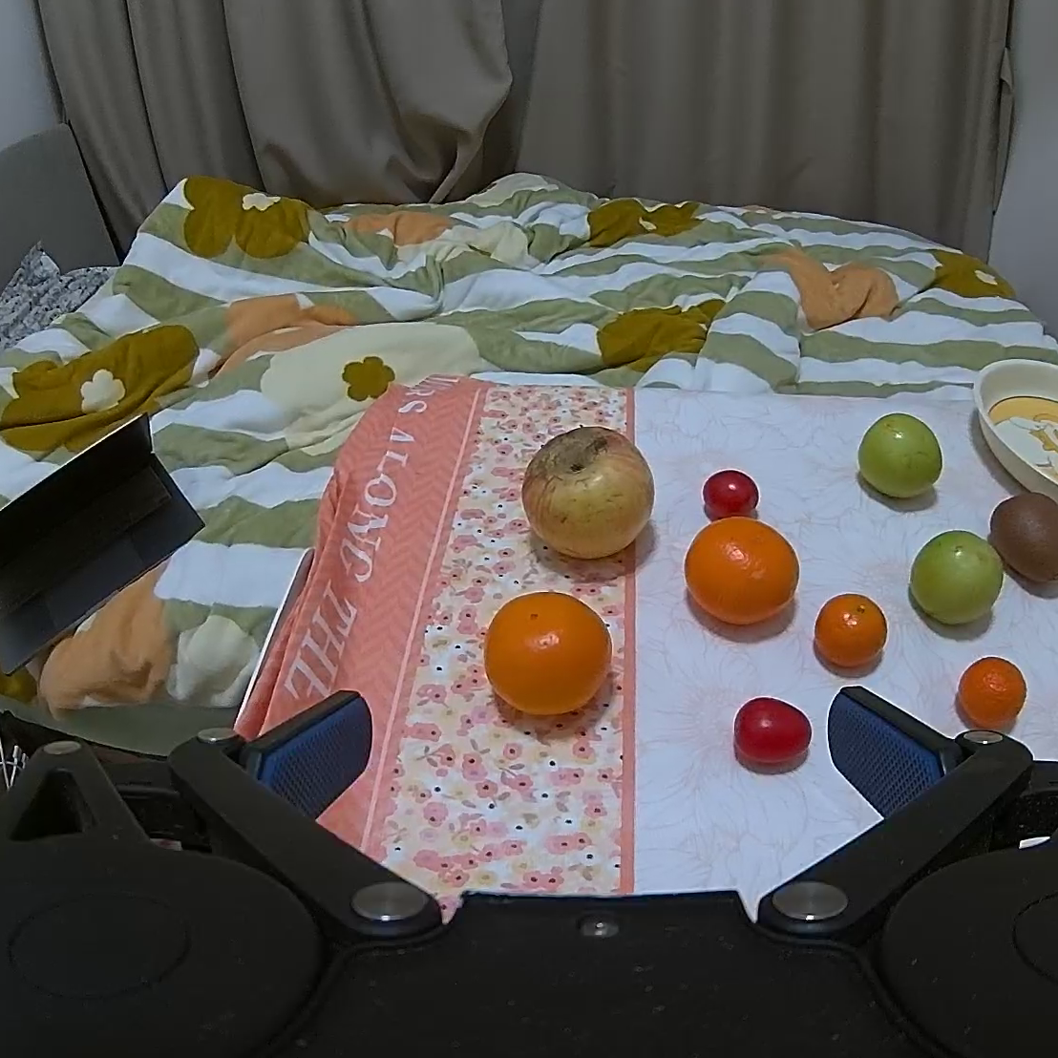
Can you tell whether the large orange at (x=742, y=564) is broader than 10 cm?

no

